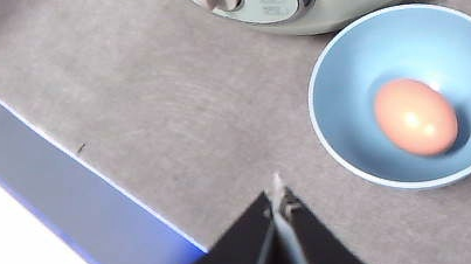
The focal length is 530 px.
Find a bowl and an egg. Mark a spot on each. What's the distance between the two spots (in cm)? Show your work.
Bowl: at (436, 44), depth ≈ 35.0 cm
Egg: at (415, 117), depth ≈ 32.1 cm
Gap in the image plane ≈ 5.2 cm
Depth gap = 35.0 − 32.1 = 2.9 cm
Total distance = √(gap in the image plane² + depth gap²) = √(5.2² + 2.9²) = 6.0 cm
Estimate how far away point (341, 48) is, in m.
0.348
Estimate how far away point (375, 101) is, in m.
0.346
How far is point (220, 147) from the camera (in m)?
0.393
